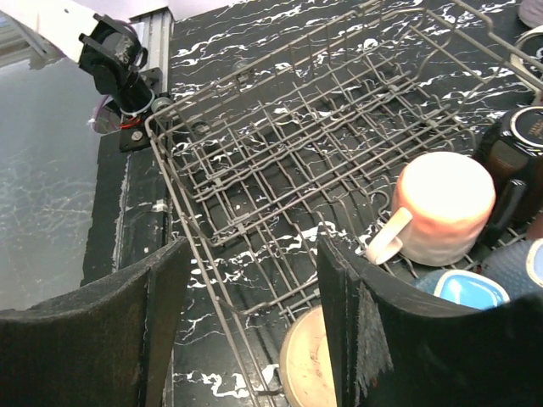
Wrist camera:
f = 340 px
### If this photo were flipped left to right, which half would the tan cup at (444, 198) appear in, right or left?
Left.

### Suppose another picture is butted against this photo's right edge. Is the tan cup nearer that shared border than the opposite edge?
Yes.

